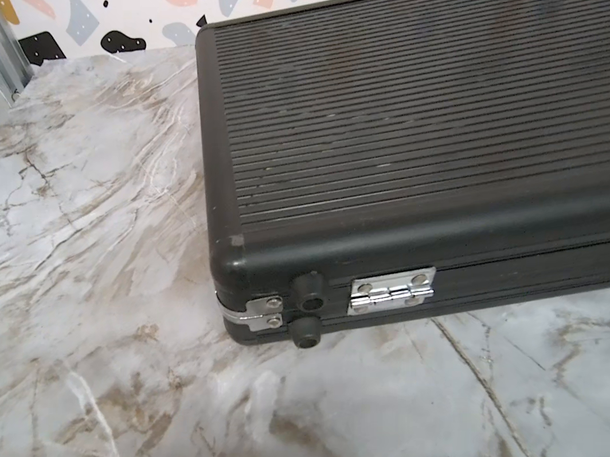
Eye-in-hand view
**For the black case at (475,127) and pixel (402,280), how much farther from the camera is the first? Use centimetres. Answer in a sentence.**
It's 2.6 centimetres deeper.

**For pixel (141,5) and pixel (404,356), how much farther from the camera is the first? Use centimetres. Answer in a sentence.**
It's 22.0 centimetres deeper.

**For pixel (195,73) and pixel (389,14), how much farther from the camera is the first? Use centimetres. Answer in a sentence.**
It's 11.7 centimetres deeper.

**how about pixel (542,162), is it farther than 24 centimetres from the camera**
No.

**How far away does pixel (222,50) sit from the point where this was shot? Use centimetres. Answer in a sentence.**
The depth is 24.3 centimetres.

**how far is pixel (389,14) from the black case at (475,127) in real life
Use centimetres. Tell me briefly.**
Straight line: 11.1 centimetres.

**Measure how far pixel (402,280) and pixel (404,356) are from each other. Use centimetres. Tell me briefly.**
Estimated: 4.2 centimetres.

**Work out how far pixel (222,50) is from pixel (141,5). Use centimetres. Answer in a sentence.**
They're about 22.6 centimetres apart.

